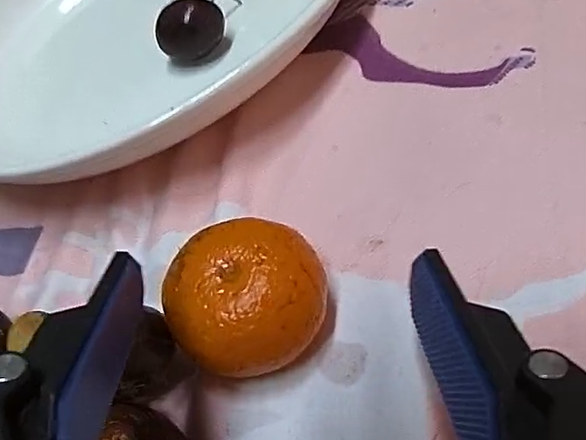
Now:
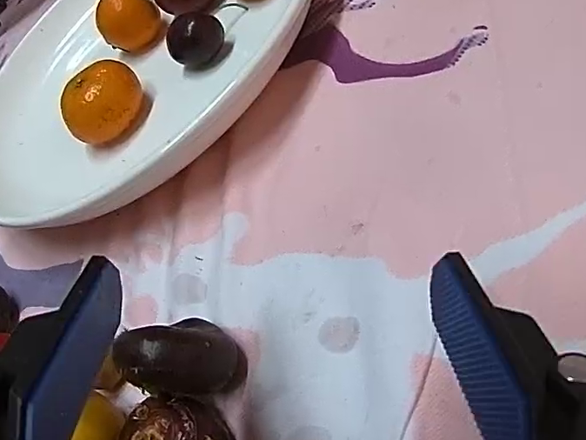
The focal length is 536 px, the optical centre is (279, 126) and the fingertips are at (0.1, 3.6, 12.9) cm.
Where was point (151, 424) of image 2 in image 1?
[108, 438]
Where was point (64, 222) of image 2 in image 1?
[29, 180]
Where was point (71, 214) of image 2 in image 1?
[38, 173]
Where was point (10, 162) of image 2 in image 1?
out of view
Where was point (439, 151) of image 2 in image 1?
[475, 173]
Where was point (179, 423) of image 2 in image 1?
out of view
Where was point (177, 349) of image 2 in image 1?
[143, 351]
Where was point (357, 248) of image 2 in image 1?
[372, 267]
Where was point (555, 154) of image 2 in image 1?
out of view
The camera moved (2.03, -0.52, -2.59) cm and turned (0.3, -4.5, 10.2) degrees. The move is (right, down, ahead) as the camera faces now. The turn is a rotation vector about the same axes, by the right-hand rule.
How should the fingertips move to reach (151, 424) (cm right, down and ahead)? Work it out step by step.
Match in image 1: (108, 438)
Lens distortion: large, but it has little effect on this depth
Without the rotation = (108, 438) rotated by (-0.3, 4.5, -10.2) degrees = (209, 458)
Shift in x = 209 - 151 = 58 px
Pixels from centre = 209 - 279 = -70 px
Depth = (focal length * move right - pixels from centre * move ahead) / shift = (536 * 2.03 - (-70) * (-2.59)) / 58 = (1088.08 - 181.3) / 58 = 906.78 / 58 = 15.6 cm
Right of the camera ≈ -4.3 cm
Down from the camera ≈ 10.0 cm
From the fingertips = (right, down, depth) - fingertips = (-4.3, 10.0, 15.6) - (0.1, 3.6, 12.9) = (-4.4, 6.4, 2.7) cm
Would the fingertips close on that exact spot? no
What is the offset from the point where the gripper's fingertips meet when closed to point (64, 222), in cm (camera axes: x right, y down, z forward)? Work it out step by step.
Match in image 1: (29, 180)
Lens distortion: large, but it has little effect on this depth
Without the rotation = (29, 180) rotated by (-0.3, 4.5, -10.2) degrees = (91, 219)
Shift in x = 91 - 64 = 27 px
Pixels from centre = 91 - 279 = -188 px
Depth = (focal length * move right - pixels from centre * move ahead) / shift = (536 * 2.03 - (-188) * (-2.59)) / 27 = (1088.08 - 486.92) / 27 = 601.16 / 27 = 22.3 cm
Right of the camera ≈ -9.6 cm
Down from the camera ≈ 4.3 cm
From the fingertips = (right, down, depth) - fingertips = (-9.6, 4.3, 22.3) - (0.1, 3.6, 12.9) = (-9.7, 0.7, 9.4) cm
Would the fingertips close on that exact spot? no
